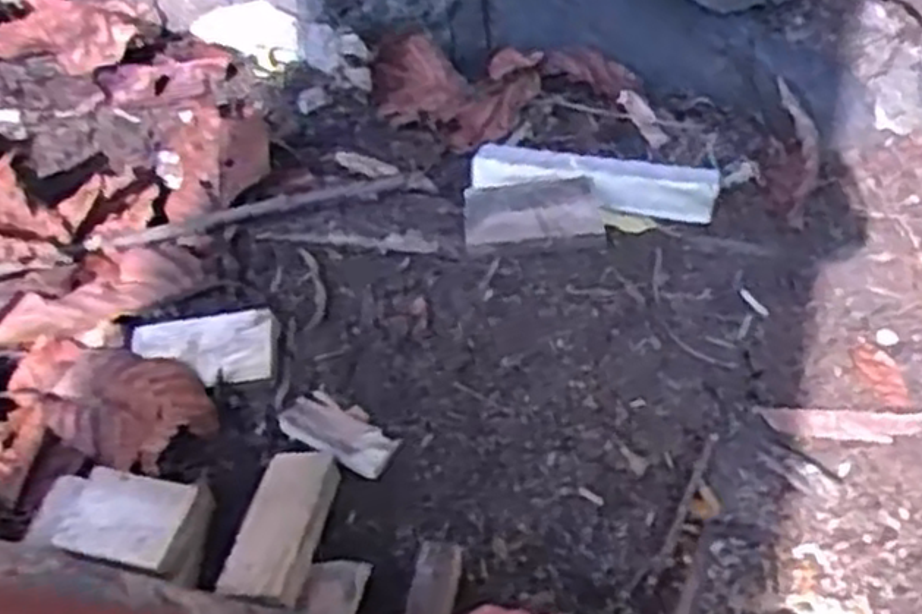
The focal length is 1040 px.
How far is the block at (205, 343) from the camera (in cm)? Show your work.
Opposite edges: (132, 351), (279, 330)
Actual span ≈ 10.4 cm
Apparent span = √((279 - 132)² + (351 - 330)²) = 148 px
Distance = focal length × actual span / apparent span = 1040 × 10.4 / 148 = 73.1 cm
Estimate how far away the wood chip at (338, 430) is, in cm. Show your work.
Opposite edges: (282, 409), (388, 465)
Actual span ≈ 8.0 cm
Apparent span = √((388 - 282)² + (465 - 409)²) = 120 px
Distance = focal length × actual span / apparent span = 1040 × 8.0 / 120 = 69.3 cm
